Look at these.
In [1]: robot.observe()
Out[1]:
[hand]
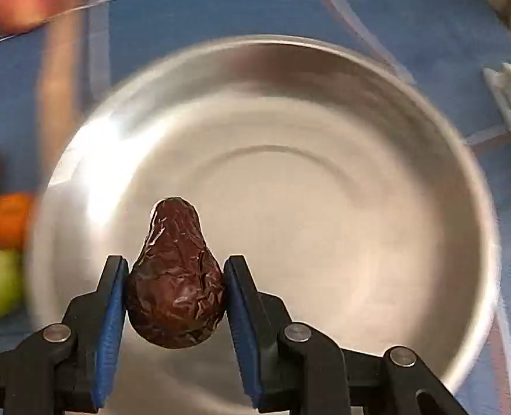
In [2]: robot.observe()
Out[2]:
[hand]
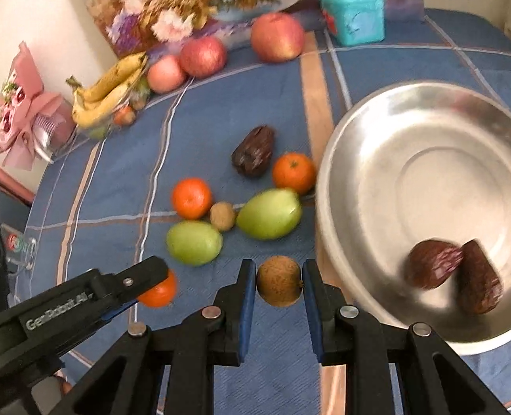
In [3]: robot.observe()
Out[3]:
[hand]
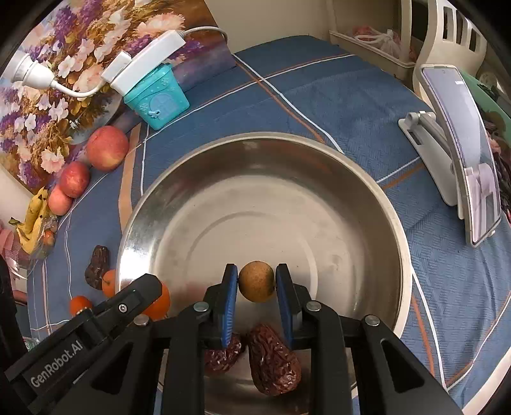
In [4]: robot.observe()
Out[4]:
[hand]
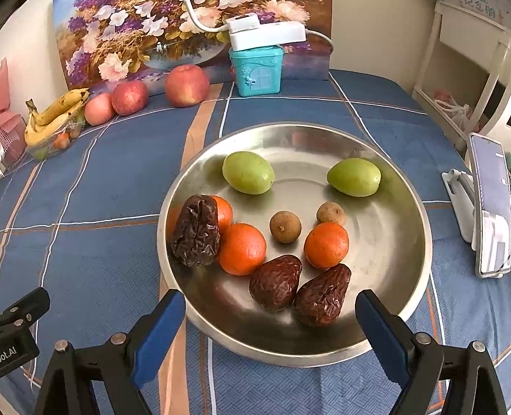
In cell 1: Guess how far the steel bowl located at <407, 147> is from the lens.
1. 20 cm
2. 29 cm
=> 1.
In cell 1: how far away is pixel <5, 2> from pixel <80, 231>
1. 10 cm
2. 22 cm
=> 2.
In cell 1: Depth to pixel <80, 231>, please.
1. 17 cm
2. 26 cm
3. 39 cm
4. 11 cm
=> 1.
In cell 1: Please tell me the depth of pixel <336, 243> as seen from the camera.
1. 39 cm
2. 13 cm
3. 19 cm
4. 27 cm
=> 3.
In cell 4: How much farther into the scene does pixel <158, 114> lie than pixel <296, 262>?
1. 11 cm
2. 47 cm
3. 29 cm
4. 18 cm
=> 4.
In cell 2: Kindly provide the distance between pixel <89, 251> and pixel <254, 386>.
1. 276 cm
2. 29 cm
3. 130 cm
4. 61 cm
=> 2.
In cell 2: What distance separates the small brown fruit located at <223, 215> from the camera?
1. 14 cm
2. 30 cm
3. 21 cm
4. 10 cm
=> 3.
